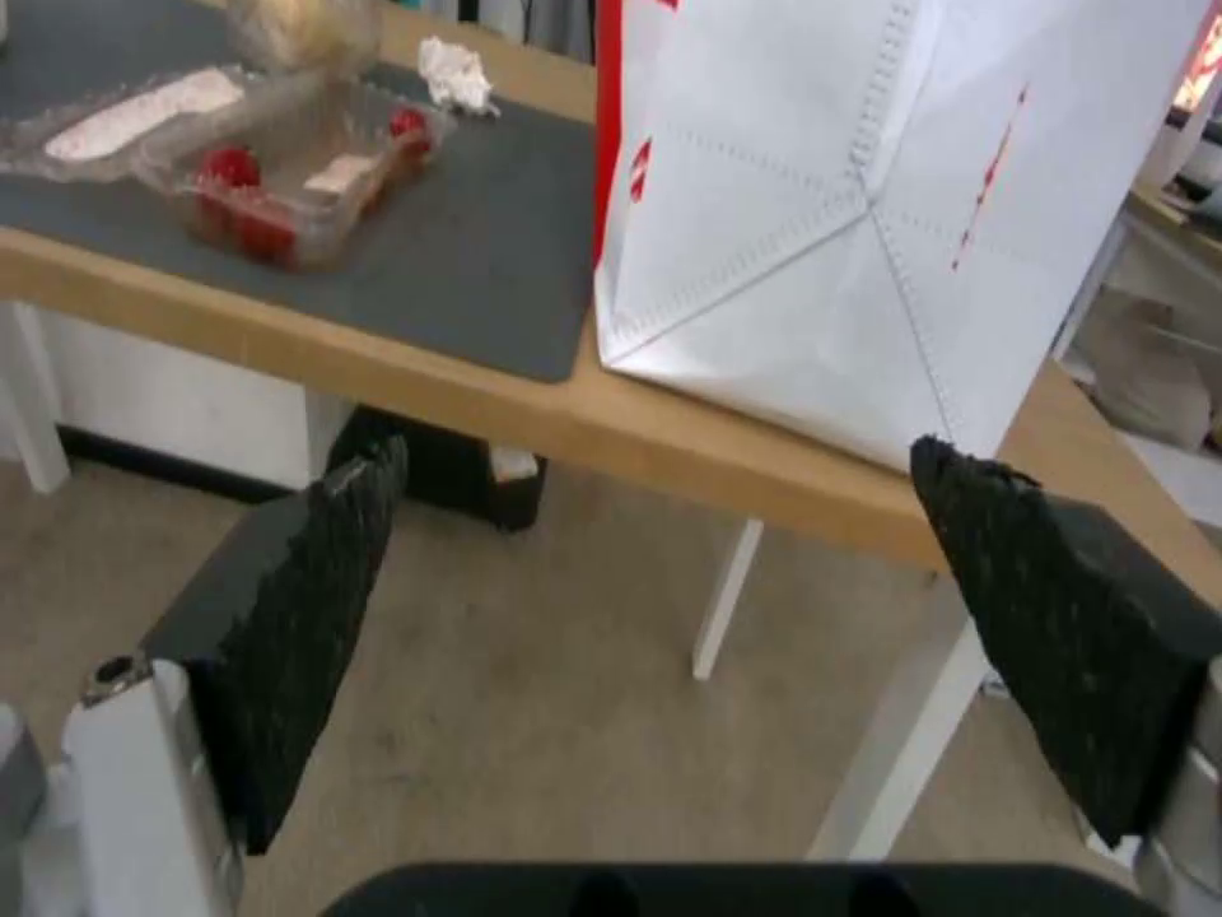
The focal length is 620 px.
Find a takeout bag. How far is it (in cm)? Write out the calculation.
Location: (866, 192)
Endpoints: (605, 234), (1105, 234)
Size in pixels = 1105 - 605 = 500 px
Real size ~ 21.9 cm
Depth = focal length * real size / size in pixels = 620 * 21.9 / 500 = 27.2 cm
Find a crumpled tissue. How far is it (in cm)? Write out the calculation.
Location: (455, 75)
Endpoints: (428, 91), (482, 68)
Size in pixels = sqrt((482 - 428)**2 + (91 - 68)**2) = 59 px
Real size ~ 5.2 cm
Depth = focal length * real size / size in pixels = 620 * 5.2 / 59 = 54.6 cm
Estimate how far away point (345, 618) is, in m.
0.100
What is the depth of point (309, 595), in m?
0.091
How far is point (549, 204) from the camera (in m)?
0.457
